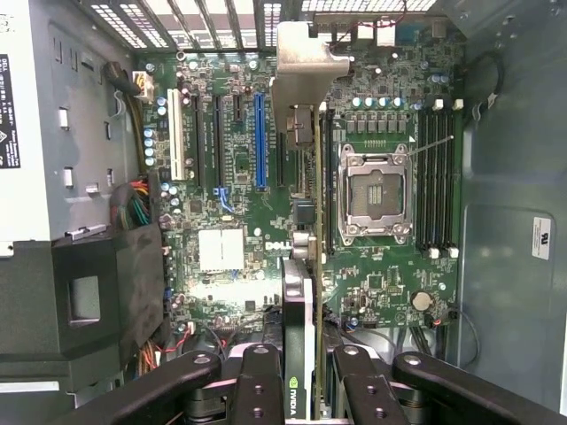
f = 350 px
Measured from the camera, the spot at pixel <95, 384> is 9.7 inches away.
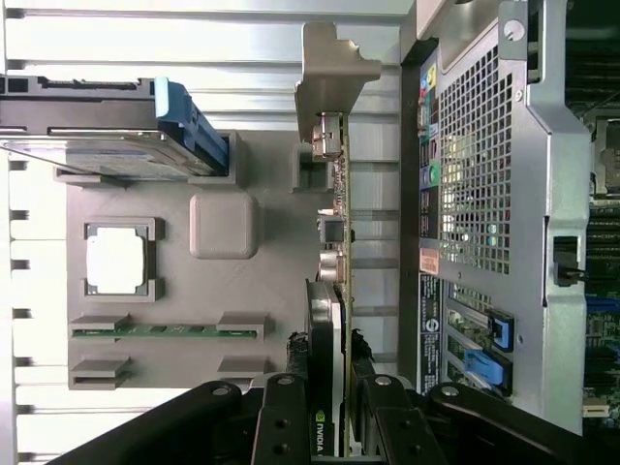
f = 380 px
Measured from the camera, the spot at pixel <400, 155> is 11.7 inches away.
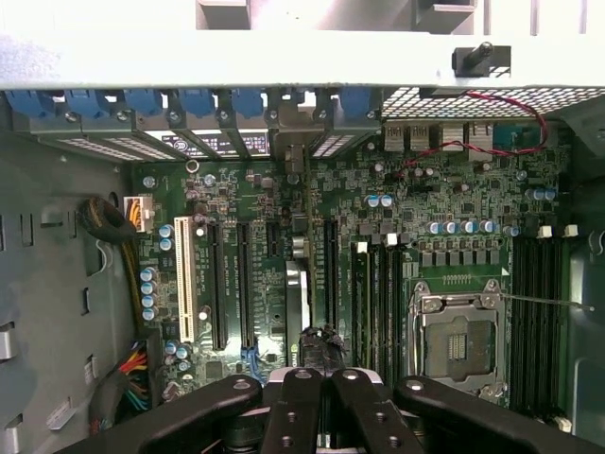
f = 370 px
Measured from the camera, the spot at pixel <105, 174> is 9.0 inches away.
